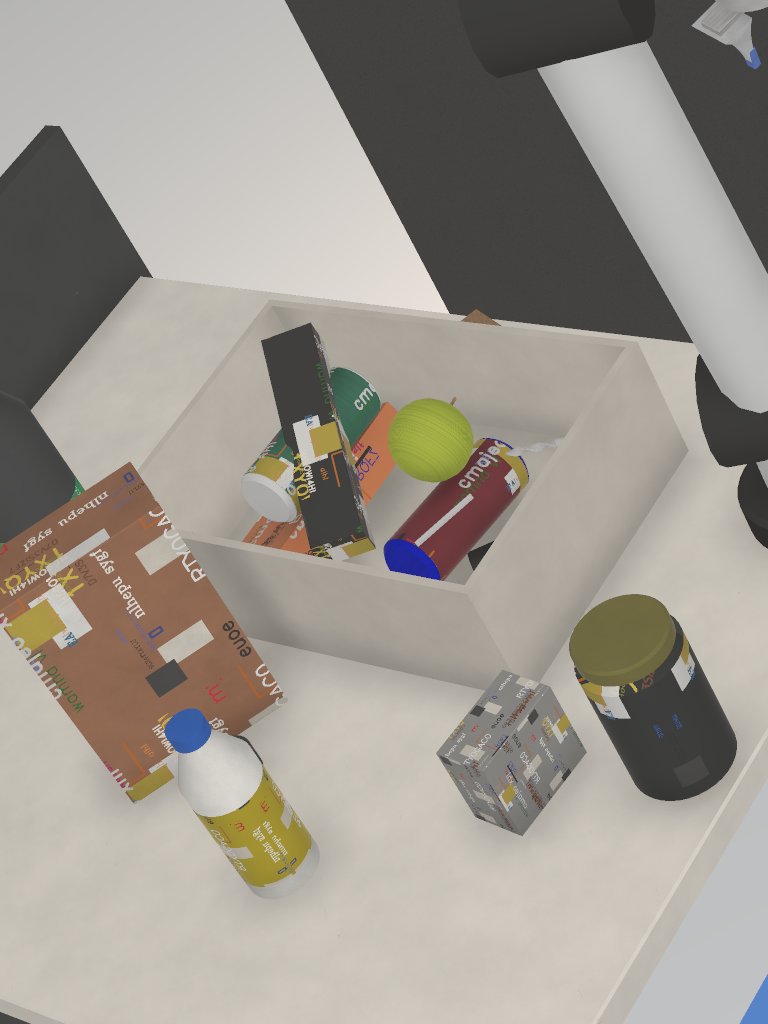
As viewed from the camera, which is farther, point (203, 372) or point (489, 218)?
point (489, 218)

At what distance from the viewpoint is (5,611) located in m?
1.955

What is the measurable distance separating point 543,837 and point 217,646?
31.1 cm

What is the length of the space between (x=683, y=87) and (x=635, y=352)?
554 millimetres

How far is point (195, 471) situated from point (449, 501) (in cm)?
25.7

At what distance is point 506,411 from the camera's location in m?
2.203

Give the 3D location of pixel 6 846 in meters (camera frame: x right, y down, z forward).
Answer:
(-0.298, 0.264, 2.120)

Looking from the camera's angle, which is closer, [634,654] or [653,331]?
[634,654]

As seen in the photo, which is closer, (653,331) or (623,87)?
(623,87)

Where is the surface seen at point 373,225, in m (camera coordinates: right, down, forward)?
(-0.015, -0.418, 3.920)

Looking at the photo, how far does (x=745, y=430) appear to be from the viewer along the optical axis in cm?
191.6

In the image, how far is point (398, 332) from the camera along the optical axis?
2.200 m

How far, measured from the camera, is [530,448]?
6.903 feet

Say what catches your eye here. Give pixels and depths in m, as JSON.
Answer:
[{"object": "bottle", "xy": [241, 807], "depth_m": 1.896}]

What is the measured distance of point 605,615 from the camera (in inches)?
71.67

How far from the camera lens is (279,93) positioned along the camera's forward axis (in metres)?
4.289

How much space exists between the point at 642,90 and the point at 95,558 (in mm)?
560

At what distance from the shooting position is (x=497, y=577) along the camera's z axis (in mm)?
1947
